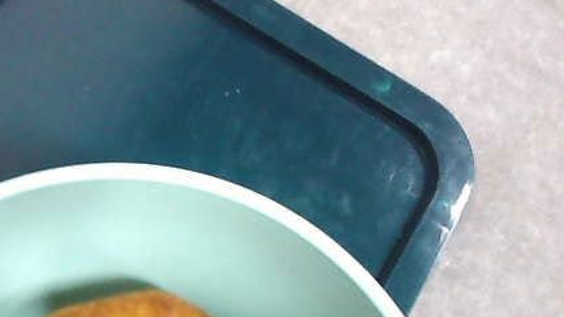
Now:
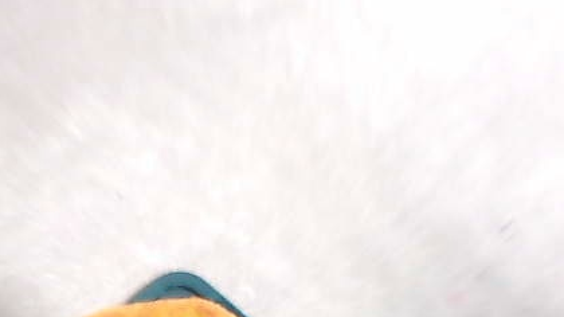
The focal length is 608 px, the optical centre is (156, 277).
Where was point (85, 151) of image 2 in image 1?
out of view
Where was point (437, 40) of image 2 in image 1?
out of view
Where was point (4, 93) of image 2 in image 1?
out of view
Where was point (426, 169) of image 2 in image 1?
out of view
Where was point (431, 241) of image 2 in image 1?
out of view
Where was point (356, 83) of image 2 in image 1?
out of view
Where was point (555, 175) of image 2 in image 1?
out of view
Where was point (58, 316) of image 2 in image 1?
out of view
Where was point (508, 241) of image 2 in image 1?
out of view
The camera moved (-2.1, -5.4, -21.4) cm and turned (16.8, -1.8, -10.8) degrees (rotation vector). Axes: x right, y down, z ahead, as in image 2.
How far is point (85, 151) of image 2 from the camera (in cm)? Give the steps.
Same point in image 1: out of view, so can't triangulate
Depth ≈ 49.0 cm
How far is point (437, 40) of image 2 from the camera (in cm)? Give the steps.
Same point in image 1: out of view, so can't triangulate
Depth ≈ 62.5 cm
